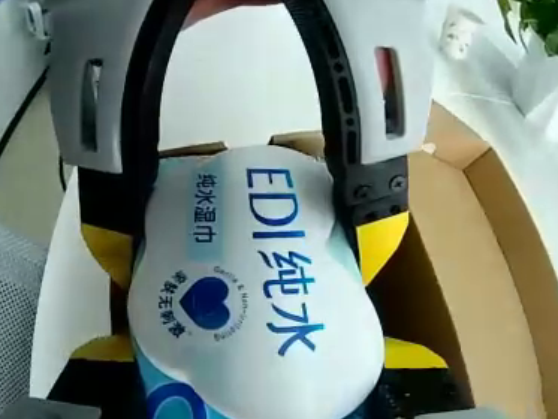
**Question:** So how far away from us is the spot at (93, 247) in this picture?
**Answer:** Approximately 0.100 m

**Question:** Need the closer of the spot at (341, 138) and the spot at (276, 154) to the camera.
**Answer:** The spot at (341, 138)

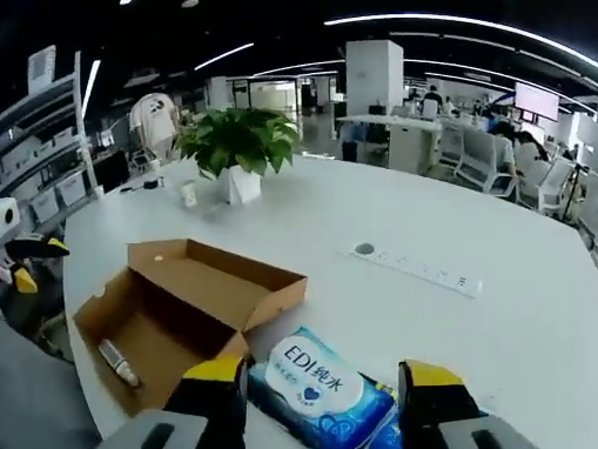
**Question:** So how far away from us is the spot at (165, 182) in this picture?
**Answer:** Approximately 1.075 m

